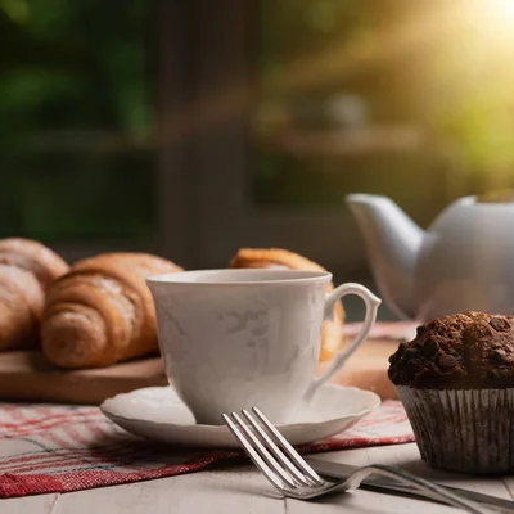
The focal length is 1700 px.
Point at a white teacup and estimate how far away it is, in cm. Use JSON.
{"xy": [247, 338], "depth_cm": 81.1}
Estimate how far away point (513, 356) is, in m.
0.760
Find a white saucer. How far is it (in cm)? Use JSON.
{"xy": [185, 431], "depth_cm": 79.0}
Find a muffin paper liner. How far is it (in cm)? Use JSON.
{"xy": [485, 427], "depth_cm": 75.9}
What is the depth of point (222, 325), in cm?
80.7
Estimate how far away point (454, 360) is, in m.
0.763
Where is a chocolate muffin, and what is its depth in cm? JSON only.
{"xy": [481, 393], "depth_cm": 75.8}
